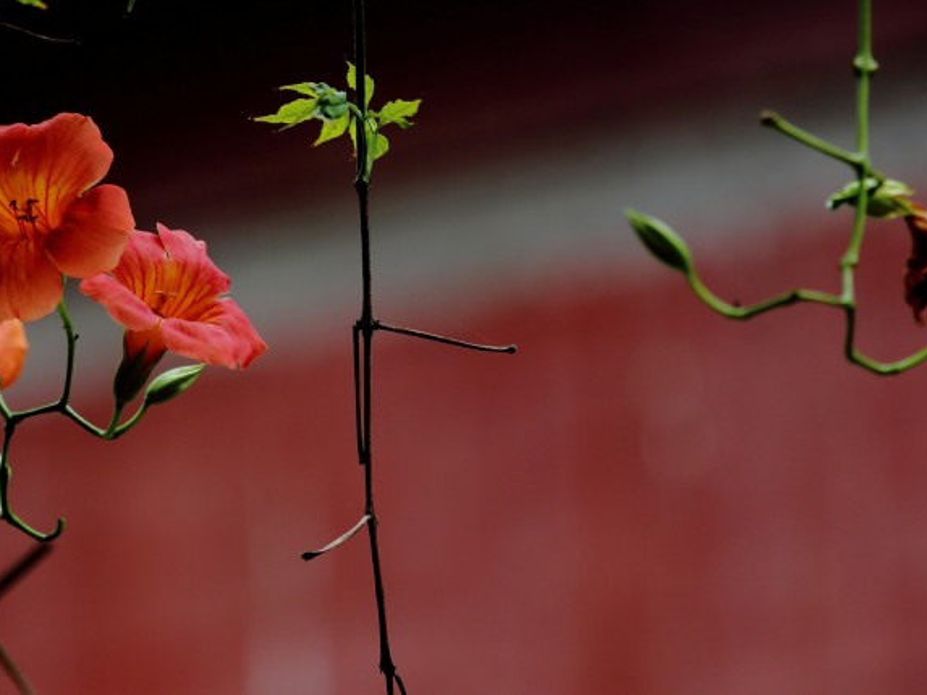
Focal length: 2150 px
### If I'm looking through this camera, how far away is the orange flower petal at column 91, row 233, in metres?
Approx. 0.650m

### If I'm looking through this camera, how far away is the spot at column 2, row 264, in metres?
Approx. 0.658m

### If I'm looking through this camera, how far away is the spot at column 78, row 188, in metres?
Approx. 0.662m

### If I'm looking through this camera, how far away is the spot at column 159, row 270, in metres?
Approx. 0.701m

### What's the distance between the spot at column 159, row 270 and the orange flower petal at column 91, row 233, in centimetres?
Approx. 5.5cm

